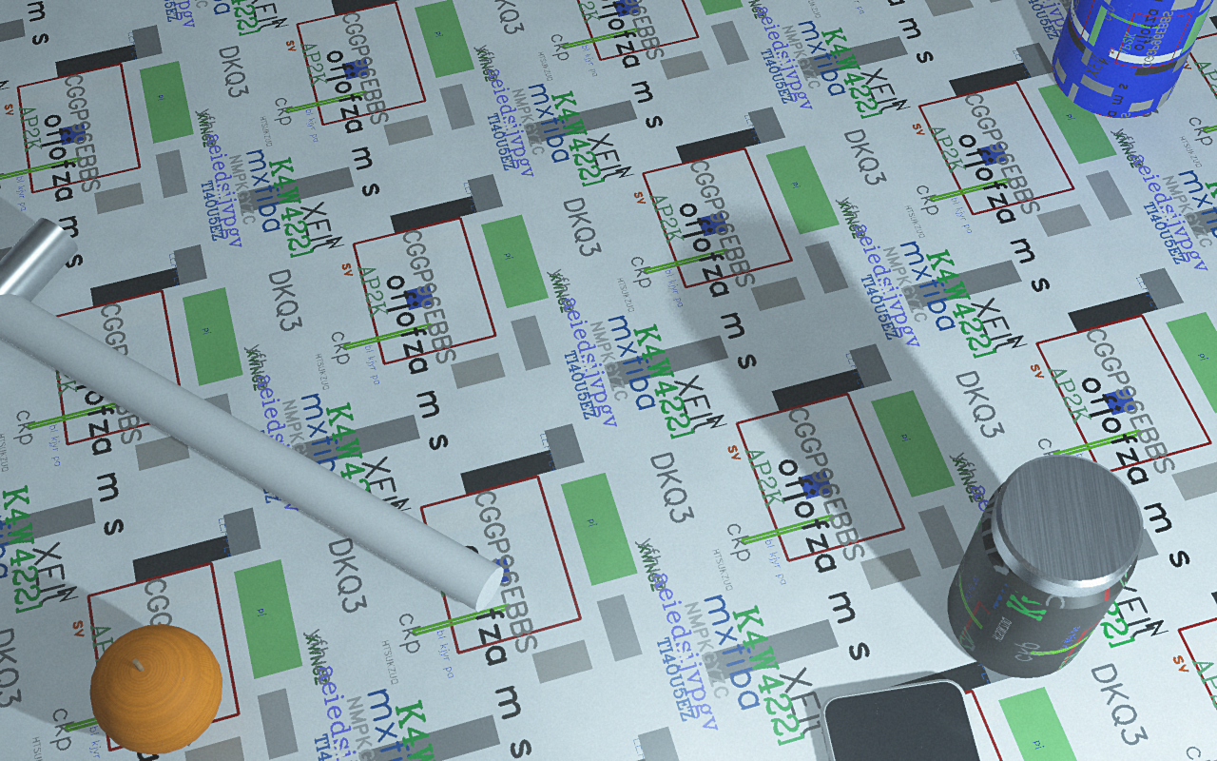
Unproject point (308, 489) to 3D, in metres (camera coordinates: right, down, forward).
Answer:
(-0.151, 0.055, 0.803)

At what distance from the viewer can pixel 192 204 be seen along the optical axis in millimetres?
920

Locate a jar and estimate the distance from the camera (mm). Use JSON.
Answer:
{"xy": [1044, 565], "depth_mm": 678}

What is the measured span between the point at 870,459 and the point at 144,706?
1.243 ft

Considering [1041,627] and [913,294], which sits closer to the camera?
[1041,627]

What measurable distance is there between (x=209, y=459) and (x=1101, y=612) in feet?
1.480

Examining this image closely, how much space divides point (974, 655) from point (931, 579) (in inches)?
1.83

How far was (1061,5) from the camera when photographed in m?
0.986

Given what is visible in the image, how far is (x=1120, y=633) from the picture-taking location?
2.575ft

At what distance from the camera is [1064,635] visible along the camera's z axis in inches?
28.31

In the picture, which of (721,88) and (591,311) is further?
(721,88)

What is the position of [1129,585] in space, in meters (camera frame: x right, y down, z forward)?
(0.259, 0.102, 0.797)

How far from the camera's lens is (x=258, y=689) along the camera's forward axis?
77.7 cm

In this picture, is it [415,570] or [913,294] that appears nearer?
[415,570]

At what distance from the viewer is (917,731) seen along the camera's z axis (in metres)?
0.754

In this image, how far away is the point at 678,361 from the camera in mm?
864

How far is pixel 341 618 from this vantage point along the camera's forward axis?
79.4 centimetres

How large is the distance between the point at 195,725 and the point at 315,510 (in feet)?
0.404
